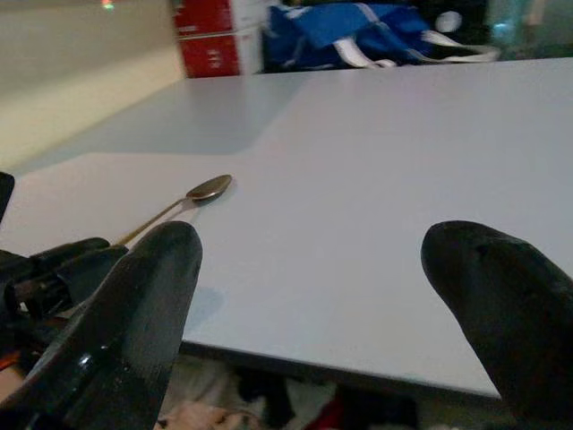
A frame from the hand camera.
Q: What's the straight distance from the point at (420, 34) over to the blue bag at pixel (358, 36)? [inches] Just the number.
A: 5.6
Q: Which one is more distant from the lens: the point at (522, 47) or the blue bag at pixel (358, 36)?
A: point at (522, 47)
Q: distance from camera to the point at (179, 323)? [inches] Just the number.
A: 3.3
